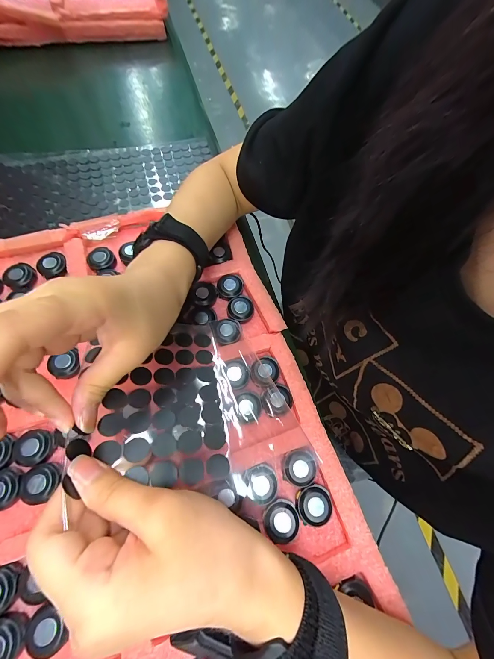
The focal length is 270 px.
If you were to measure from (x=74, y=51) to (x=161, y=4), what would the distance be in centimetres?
18.8

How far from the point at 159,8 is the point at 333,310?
71.5 centimetres

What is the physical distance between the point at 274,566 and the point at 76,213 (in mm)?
429

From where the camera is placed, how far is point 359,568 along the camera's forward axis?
0.213m

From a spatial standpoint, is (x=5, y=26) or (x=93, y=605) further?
(x=5, y=26)

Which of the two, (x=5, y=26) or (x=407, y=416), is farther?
(x=5, y=26)

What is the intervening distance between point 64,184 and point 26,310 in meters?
0.381

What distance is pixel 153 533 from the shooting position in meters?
0.112

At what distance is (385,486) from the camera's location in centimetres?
27.2

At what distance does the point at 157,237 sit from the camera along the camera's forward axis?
209mm

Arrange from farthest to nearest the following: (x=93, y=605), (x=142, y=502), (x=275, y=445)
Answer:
(x=275, y=445) > (x=142, y=502) > (x=93, y=605)

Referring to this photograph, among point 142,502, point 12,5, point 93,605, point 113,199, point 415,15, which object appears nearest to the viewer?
point 93,605

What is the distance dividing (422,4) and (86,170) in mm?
410

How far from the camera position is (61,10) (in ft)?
1.621

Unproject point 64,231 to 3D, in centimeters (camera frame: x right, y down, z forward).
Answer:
(-21.1, -11.3, 31.2)

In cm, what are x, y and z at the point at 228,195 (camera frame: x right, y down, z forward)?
(-2.0, -14.4, 28.9)

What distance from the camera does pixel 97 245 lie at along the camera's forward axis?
323mm

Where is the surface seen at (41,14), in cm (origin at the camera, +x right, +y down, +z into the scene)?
(-36.4, -55.8, 47.9)

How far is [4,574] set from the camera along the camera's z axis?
19.7 cm

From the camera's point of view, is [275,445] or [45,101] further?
[45,101]

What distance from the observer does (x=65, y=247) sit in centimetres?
31.0

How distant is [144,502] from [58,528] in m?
0.035

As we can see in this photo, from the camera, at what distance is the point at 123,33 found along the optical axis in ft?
1.742
